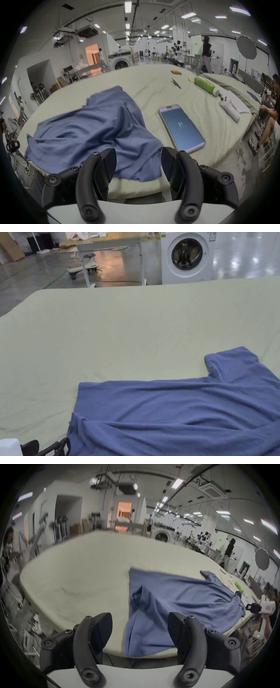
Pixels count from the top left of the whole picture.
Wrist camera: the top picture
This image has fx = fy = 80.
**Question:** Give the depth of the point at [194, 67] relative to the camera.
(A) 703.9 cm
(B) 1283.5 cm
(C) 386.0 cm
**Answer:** C

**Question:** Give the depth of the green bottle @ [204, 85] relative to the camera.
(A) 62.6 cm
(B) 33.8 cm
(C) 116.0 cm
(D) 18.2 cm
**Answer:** B

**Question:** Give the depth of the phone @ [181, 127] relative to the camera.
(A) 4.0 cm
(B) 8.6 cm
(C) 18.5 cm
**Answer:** C

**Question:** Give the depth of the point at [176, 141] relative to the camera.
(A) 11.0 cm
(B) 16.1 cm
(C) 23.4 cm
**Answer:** B

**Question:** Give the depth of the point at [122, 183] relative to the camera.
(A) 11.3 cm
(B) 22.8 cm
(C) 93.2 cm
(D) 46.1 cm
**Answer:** A

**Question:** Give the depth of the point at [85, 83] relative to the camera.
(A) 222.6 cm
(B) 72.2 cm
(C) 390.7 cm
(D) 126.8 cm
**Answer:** B

